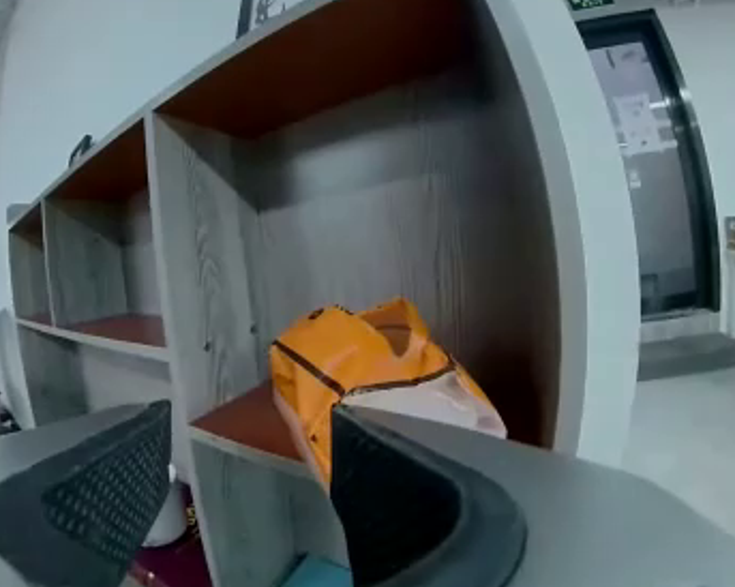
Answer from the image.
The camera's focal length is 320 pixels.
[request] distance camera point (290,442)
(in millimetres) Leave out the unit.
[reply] 214
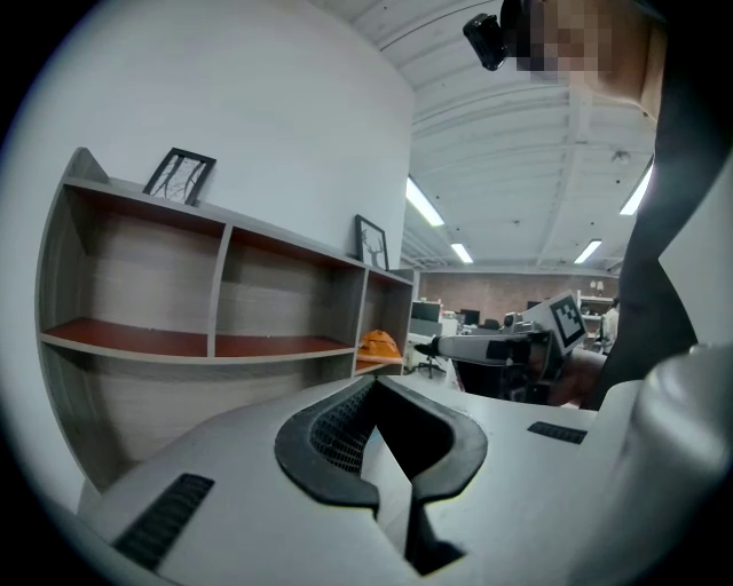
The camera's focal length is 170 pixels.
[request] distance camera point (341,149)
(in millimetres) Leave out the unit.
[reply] 492
